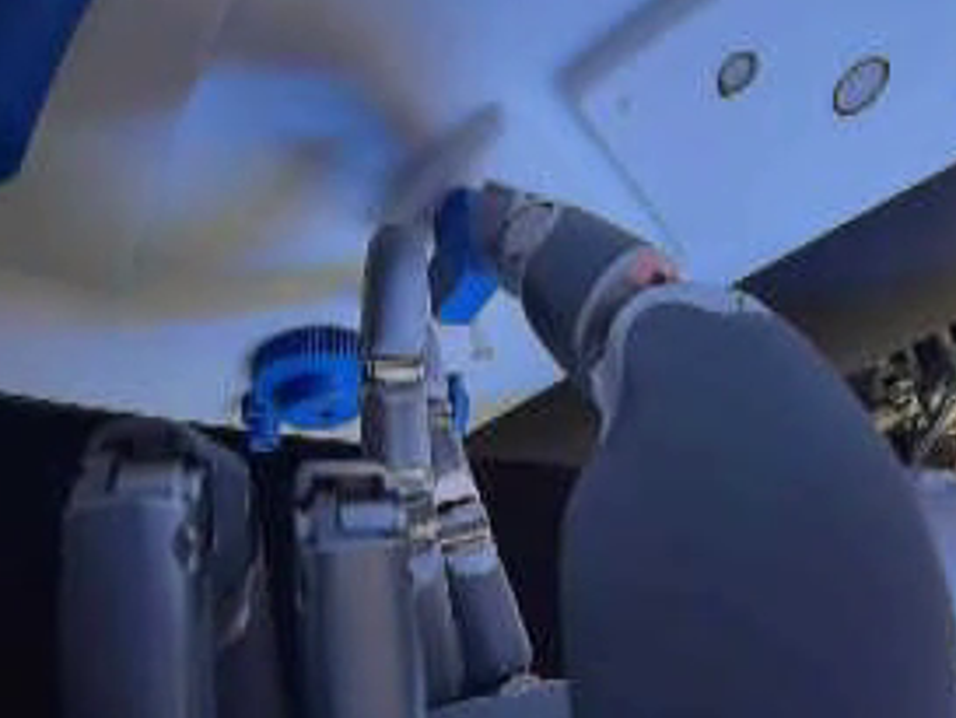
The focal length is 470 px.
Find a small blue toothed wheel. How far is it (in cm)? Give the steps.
Position in the image: (299, 380)
Edges: (301, 327), (301, 425)
Size in the image = 425 - 327 = 98 px
Physical size: about 3.9 cm
Depth = focal length * physical size / size in the image = 470 * 3.9 / 98 = 18.7 cm
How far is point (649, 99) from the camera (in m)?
0.114
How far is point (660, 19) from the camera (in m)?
0.097
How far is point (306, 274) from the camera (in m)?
0.148
